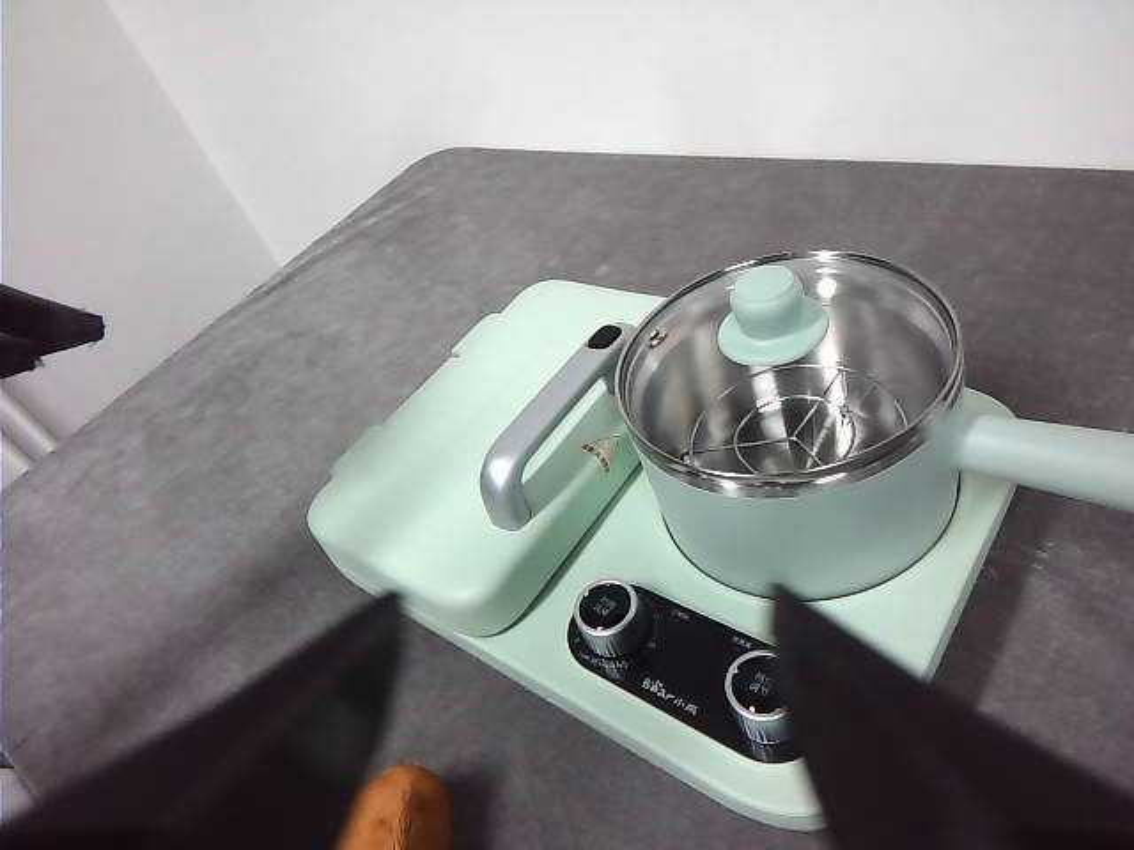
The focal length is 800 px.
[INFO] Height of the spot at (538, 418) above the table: 0.13 m
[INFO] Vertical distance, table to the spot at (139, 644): 0.00 m
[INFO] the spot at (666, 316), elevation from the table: 0.15 m
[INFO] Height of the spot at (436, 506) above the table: 0.09 m
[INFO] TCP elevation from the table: 0.29 m
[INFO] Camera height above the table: 0.40 m
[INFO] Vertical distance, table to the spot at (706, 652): 0.06 m
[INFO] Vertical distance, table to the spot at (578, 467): 0.09 m
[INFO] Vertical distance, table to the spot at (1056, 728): 0.00 m
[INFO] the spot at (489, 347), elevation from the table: 0.09 m
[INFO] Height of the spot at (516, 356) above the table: 0.09 m
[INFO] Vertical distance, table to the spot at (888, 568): 0.06 m
